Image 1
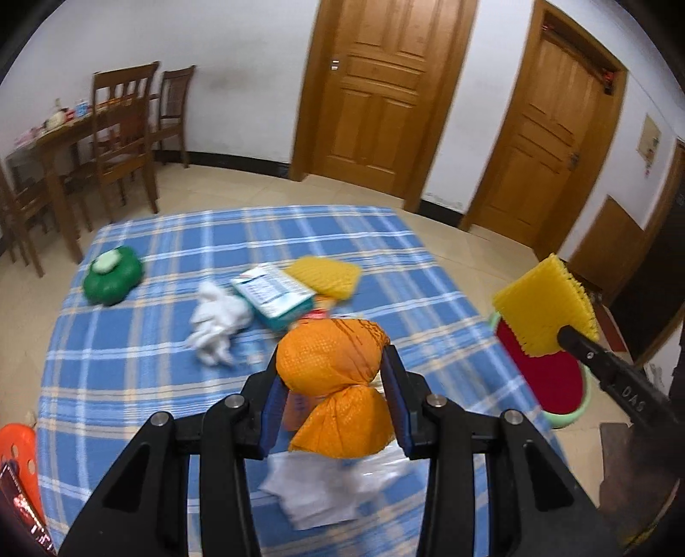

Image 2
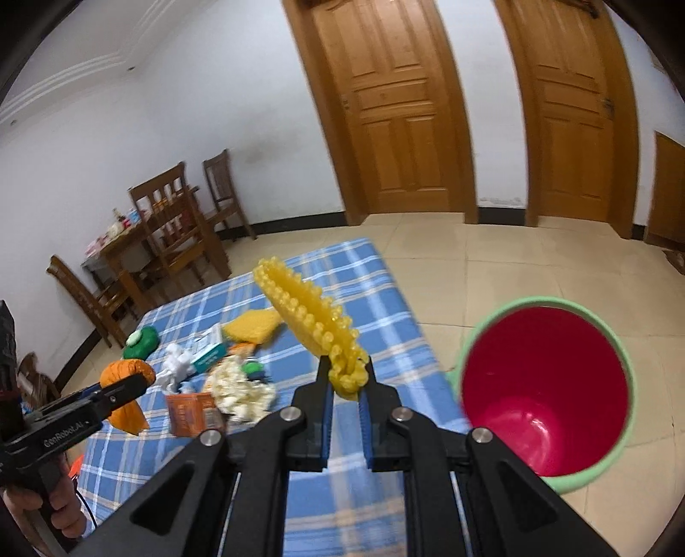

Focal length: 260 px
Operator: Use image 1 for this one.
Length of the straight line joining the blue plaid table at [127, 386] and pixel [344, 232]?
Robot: 14.3 inches
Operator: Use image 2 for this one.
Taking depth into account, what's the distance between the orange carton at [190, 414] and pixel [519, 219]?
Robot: 75.4 inches
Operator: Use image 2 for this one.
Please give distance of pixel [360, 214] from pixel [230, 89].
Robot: 62.2 inches
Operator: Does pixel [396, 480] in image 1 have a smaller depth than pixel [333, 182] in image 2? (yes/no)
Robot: yes
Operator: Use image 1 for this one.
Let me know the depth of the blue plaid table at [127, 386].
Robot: 6.8 inches
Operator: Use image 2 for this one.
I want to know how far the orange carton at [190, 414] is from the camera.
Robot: 8.0 inches
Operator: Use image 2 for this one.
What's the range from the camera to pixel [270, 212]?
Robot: 88.3 inches
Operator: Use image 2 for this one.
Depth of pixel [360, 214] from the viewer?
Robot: 78.6 inches
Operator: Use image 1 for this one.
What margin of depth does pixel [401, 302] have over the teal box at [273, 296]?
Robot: 2.9 inches
